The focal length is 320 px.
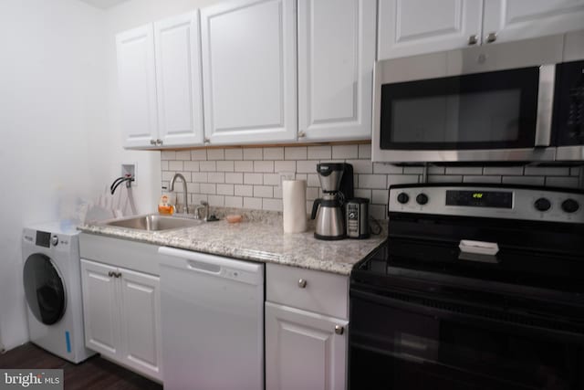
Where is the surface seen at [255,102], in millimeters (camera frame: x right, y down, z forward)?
(-190, -475, 1644)

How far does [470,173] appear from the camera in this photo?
4.91ft

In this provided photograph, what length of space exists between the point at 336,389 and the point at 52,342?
2.02 metres

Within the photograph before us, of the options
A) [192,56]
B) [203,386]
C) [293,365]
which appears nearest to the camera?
[293,365]

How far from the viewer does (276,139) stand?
1609mm

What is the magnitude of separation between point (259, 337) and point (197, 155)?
1.44m

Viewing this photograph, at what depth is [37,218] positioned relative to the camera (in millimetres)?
2305

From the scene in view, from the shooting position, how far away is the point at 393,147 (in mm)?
1257

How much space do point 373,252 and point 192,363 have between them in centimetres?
98

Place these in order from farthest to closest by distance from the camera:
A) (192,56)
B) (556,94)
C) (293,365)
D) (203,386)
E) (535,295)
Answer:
(192,56)
(203,386)
(293,365)
(556,94)
(535,295)

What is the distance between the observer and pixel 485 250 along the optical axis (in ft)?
4.05

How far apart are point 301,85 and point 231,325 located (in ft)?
3.69

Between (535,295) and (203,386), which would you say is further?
(203,386)

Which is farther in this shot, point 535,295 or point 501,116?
point 501,116

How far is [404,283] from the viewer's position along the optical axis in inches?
38.3

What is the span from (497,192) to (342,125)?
0.69m

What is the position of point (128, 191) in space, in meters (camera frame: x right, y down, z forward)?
(-1.37, -0.03, 2.66)

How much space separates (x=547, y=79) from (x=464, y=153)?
32 cm

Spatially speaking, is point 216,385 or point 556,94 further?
point 216,385

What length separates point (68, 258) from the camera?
1.95m

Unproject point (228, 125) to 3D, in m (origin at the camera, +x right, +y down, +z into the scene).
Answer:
(-0.35, -0.38, 1.74)

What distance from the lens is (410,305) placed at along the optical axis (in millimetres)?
959

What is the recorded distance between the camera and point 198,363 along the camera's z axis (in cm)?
146
